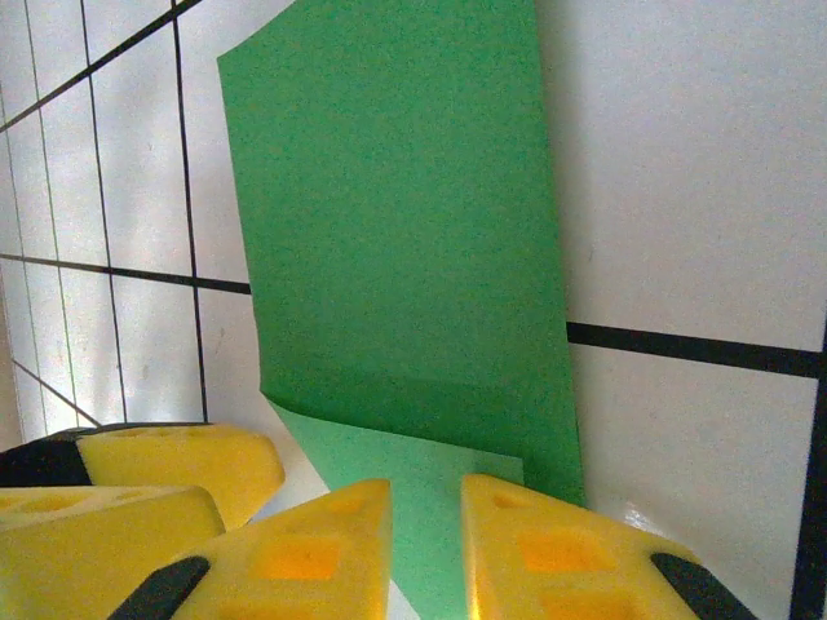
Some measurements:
required fingertip move to reach the green paper at <385, 119>: 0.9 cm to the left; 6.0 cm up; 6.0 cm forward
